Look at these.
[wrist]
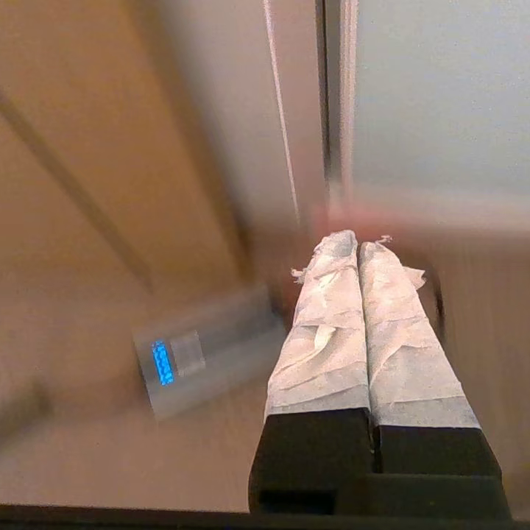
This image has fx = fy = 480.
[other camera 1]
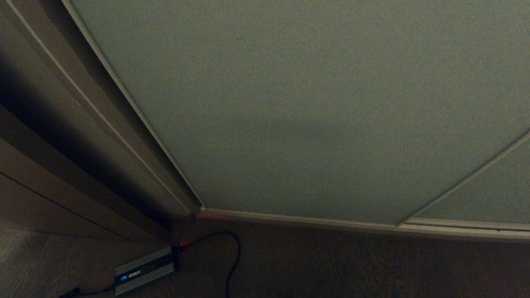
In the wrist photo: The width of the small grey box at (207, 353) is 20.9 cm.
